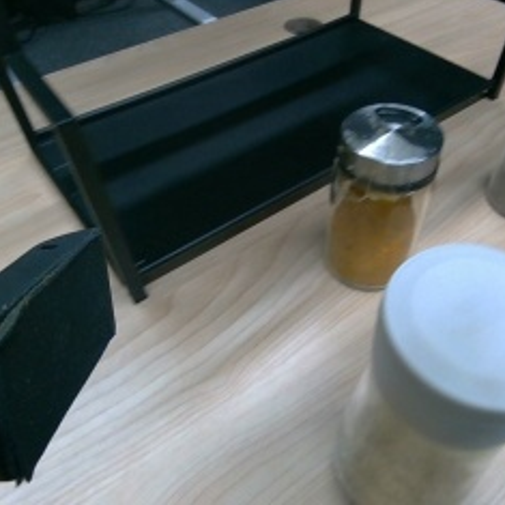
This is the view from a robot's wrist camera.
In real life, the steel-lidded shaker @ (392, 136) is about 114 mm long.
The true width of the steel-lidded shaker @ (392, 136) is 53 mm.
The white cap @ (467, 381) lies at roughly 119 mm from the camera.
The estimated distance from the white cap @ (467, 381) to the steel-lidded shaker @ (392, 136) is 155 mm.
